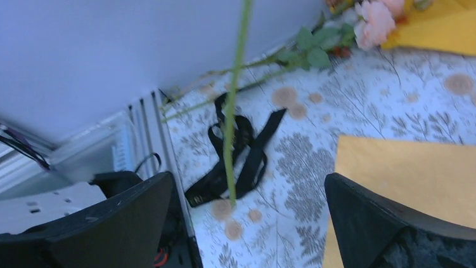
> How far must the end effector move forward until its tips are level with the paper located at column 450, row 180?
[A] 6 centimetres [B] 3 centimetres [C] 11 centimetres [D] 2 centimetres
C
> Align with the paper located at column 450, row 180: left or right?
[A] left [B] right
B
